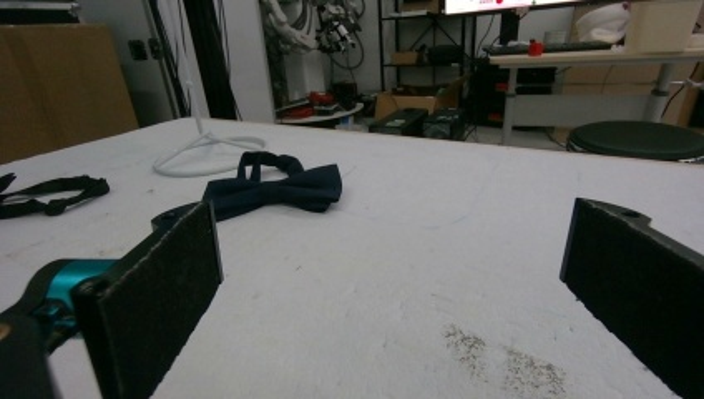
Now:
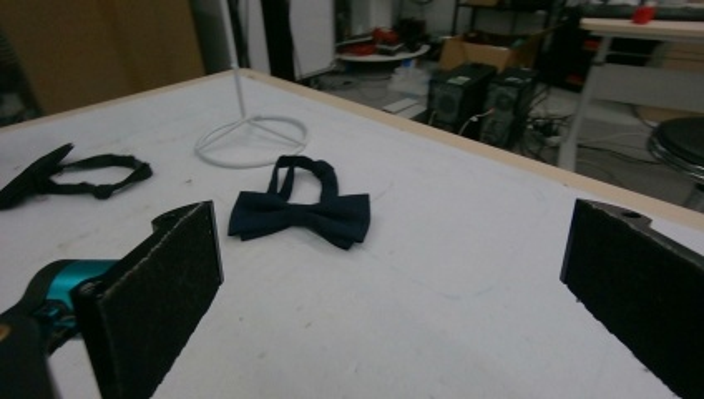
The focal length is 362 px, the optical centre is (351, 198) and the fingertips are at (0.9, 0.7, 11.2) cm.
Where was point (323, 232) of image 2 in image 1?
[298, 202]
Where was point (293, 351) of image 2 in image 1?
[287, 288]
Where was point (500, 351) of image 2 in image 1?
[486, 254]
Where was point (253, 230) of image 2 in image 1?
[226, 209]
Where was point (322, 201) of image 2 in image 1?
[293, 177]
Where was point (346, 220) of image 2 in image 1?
[319, 187]
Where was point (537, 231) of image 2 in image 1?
[494, 178]
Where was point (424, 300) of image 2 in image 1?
[406, 233]
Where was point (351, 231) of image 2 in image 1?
[326, 194]
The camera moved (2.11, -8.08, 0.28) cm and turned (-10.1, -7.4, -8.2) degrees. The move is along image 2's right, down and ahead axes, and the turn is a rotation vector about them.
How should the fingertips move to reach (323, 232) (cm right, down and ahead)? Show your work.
In image 1: (298, 202)
Lens distortion: small
Without the rotation = (298, 202) rotated by (10.1, 7.4, 8.2) degrees = (349, 134)
Parallax in y = 134 - 232 = -98 px
Pixels from centre = 134 - 198 = -64 px
Depth = (focal length × move down - pixels from centre × move ahead) / parallax = (362 × (-8.08) - (-64) × 0.28) / (-98) = (-2924.96 - (-17.92)) / (-98) = -2907.04 / (-98) = 29.7 cm
Right of the camera = (x - centre x) × depth / focal length = (323 - 351) × 29.7 / 362 = -2.3 cm
Down from the camera = (y - centre y) × depth / focal length = (232 - 198) × 29.7 / 362 = 2.8 cm
From the fingertips = (right, down, depth) - fingertips = (-2.3, 2.8, 29.7) - (0.9, 0.7, 11.2) = (-3.2, 2.1, 18.5) cm
Between the fingers? no
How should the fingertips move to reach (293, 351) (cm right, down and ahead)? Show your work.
In image 1: (287, 288)
Lens distortion: small
Without the rotation = (287, 288) rotated by (10.1, 7.4, 8.2) degrees = (328, 215)
Parallax in y = 215 - 351 = -136 px
Pixels from centre = 215 - 198 = 17 px
Depth = (focal length × move down - pixels from centre × move ahead) / parallax = (362 × (-8.08) - 17 × 0.28) / (-136) = (-2924.96 - 4.76) / (-136) = -2929.72 / (-136) = 21.5 cm
Right of the camera = (x - centre x) × depth / focal length = (293 - 351) × 21.5 / 362 = -3.4 cm
Down from the camera = (y - centre y) × depth / focal length = (351 - 198) × 21.5 / 362 = 9.1 cm
From the fingertips = (right, down, depth) - fingertips = (-3.4, 9.1, 21.5) - (0.9, 0.7, 11.2) = (-4.3, 8.4, 10.3) cm
Between the fingers? no
